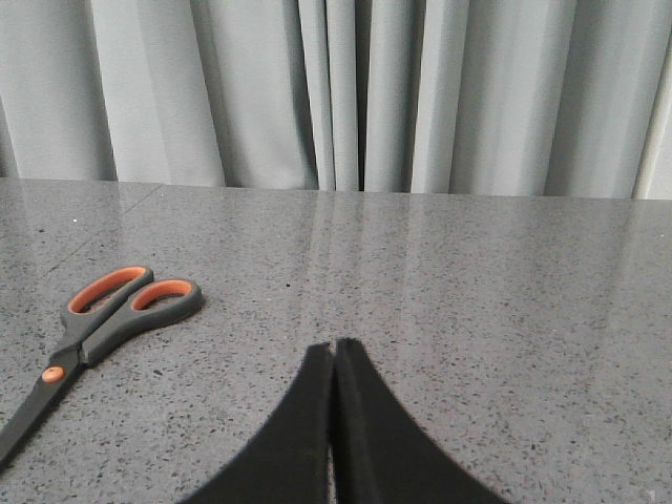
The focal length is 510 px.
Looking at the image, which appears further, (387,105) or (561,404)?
(387,105)

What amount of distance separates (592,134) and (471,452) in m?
0.487

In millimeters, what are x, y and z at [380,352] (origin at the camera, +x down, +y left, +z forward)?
(65, -24, 300)

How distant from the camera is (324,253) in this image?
436 mm

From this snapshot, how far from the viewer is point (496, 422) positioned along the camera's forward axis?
0.814 ft

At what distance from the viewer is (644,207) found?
57.0cm

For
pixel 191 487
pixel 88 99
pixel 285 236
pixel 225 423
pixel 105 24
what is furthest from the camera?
pixel 88 99

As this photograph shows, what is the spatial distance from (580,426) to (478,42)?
0.460m

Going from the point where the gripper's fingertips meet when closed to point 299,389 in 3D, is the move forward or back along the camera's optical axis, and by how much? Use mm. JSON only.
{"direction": "back", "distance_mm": 27}

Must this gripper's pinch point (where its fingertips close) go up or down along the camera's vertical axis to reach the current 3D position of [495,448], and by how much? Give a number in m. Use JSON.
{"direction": "down", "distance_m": 0.062}

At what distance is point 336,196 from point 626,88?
1.106 ft

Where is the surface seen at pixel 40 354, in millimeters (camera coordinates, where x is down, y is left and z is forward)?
(64, 169, 293)

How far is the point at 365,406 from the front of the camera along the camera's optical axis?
0.084 meters

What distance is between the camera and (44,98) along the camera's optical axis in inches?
23.58

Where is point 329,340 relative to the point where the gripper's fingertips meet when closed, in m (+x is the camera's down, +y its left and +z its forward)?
(0.028, 0.007, 0.193)

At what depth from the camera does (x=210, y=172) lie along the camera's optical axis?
631 millimetres

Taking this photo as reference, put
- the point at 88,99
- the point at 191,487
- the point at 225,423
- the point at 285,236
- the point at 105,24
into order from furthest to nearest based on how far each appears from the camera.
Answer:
the point at 88,99 → the point at 105,24 → the point at 285,236 → the point at 225,423 → the point at 191,487

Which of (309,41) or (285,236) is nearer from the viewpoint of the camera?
(285,236)

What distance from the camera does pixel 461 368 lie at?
28.8 cm

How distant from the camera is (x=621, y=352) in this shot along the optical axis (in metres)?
0.306

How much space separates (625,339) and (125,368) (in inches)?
11.59

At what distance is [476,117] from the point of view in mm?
616

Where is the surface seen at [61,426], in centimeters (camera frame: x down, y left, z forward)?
(8.6, 12.9, 24.0)

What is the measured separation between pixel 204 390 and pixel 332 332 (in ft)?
0.282

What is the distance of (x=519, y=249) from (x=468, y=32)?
0.903 feet

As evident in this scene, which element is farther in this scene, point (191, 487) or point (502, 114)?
point (502, 114)

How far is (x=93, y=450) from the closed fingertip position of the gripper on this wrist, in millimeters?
166
